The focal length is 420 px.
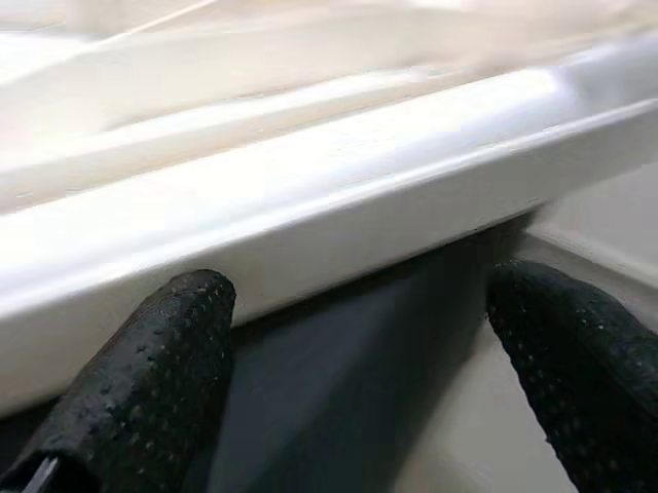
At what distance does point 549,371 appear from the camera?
7.4 cm

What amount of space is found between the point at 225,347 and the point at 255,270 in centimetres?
2.1

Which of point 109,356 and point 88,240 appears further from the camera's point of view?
point 88,240

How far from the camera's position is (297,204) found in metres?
0.105

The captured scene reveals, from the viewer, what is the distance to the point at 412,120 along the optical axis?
12.9 cm

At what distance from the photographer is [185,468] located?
6.9cm

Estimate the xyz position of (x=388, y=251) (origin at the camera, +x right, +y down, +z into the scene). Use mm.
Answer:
(18, 4, 127)

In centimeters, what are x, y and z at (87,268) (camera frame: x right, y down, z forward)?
(-5.1, 0.6, 8.6)

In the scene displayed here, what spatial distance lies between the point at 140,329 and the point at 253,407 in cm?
5.1

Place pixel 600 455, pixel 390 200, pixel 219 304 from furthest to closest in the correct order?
pixel 390 200 → pixel 219 304 → pixel 600 455

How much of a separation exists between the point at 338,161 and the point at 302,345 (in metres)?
0.055

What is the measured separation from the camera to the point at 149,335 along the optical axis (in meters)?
0.068

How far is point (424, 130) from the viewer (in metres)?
0.127

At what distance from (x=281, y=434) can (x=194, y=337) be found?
0.047 m

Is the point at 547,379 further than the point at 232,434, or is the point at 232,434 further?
the point at 232,434

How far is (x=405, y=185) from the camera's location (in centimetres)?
11.5

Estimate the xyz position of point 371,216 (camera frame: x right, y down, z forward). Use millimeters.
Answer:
(11, -6, 115)

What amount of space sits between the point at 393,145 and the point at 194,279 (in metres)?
0.069

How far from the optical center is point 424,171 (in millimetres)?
118

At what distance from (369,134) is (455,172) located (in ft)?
0.091

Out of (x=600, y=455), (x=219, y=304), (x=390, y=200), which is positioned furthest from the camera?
(x=390, y=200)

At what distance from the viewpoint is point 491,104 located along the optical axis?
0.134m

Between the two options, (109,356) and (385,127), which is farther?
(385,127)
